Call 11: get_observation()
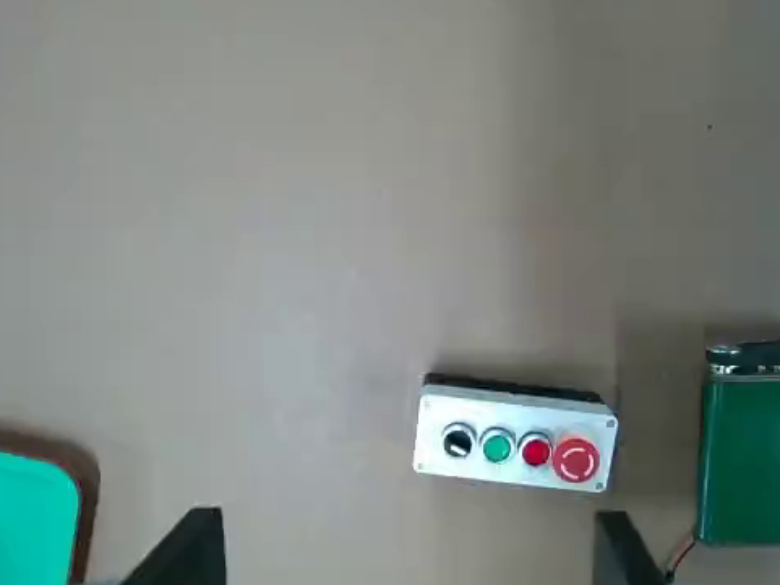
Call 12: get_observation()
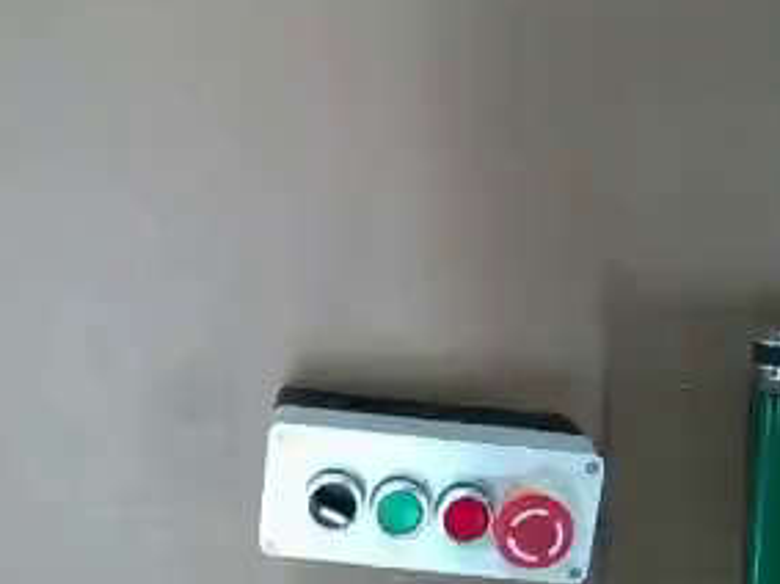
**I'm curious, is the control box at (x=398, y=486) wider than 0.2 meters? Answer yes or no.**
No

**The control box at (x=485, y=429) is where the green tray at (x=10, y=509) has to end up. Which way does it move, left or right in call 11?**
Right

